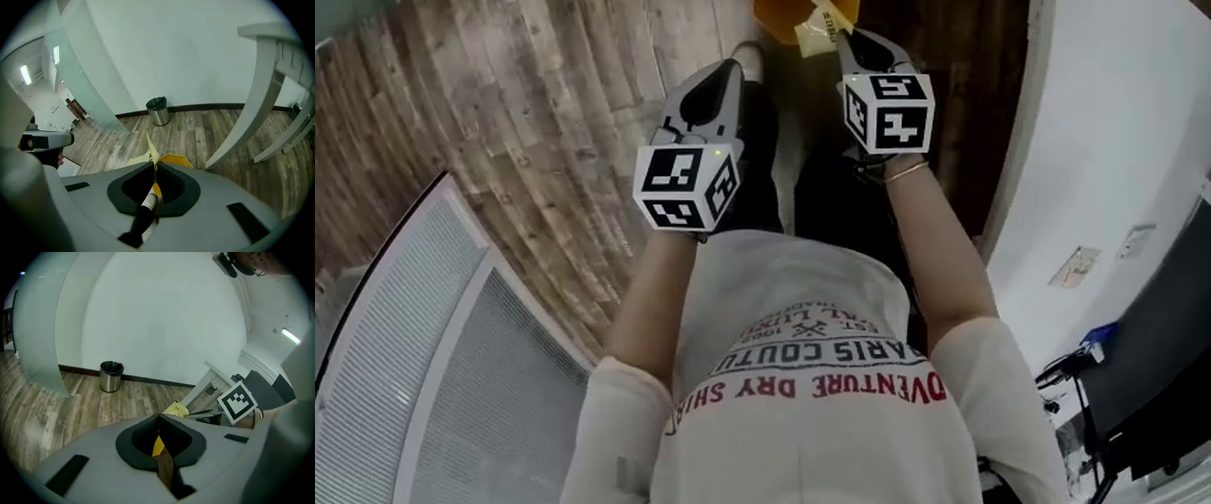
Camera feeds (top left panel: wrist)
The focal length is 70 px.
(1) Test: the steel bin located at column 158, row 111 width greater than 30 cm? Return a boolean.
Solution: false
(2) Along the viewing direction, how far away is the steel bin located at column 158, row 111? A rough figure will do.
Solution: 80 cm
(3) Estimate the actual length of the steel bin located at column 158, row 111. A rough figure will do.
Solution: 36 cm
